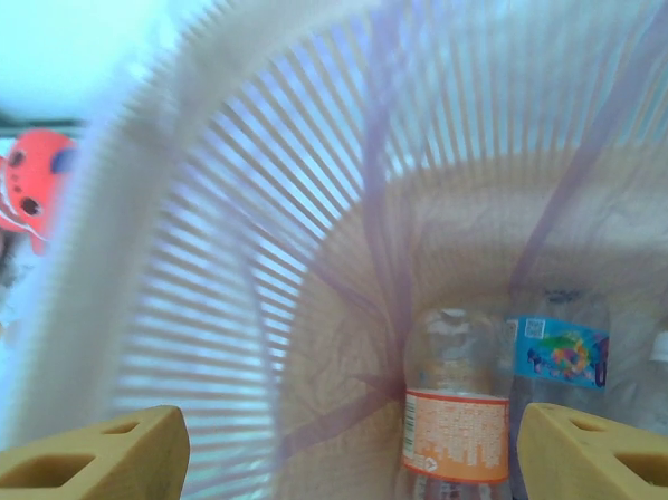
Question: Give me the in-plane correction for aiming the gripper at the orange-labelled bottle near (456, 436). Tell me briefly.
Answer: It needs 53 mm right and 104 mm down.

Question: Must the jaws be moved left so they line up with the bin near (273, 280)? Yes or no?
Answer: Yes.

